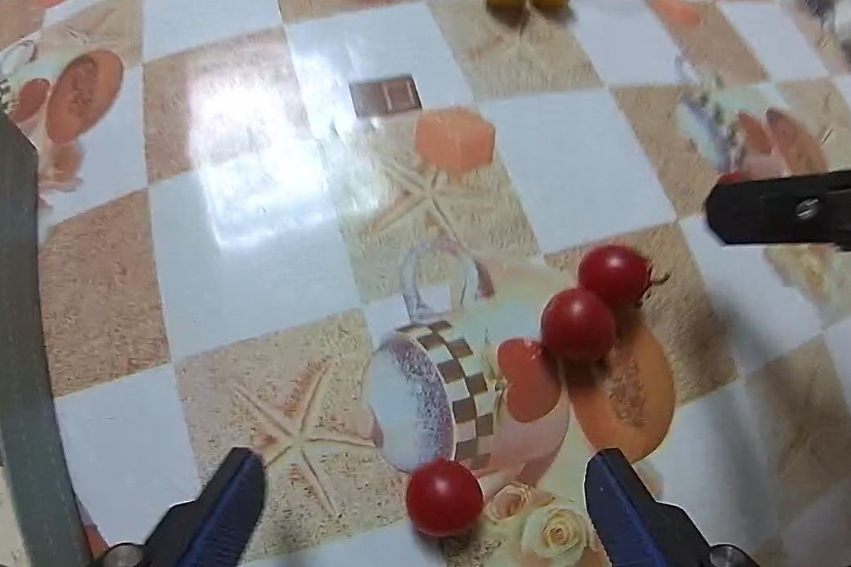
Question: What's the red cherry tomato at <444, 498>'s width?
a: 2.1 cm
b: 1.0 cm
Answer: a: 2.1 cm

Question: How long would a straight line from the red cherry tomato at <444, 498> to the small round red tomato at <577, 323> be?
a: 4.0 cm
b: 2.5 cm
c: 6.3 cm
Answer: c: 6.3 cm

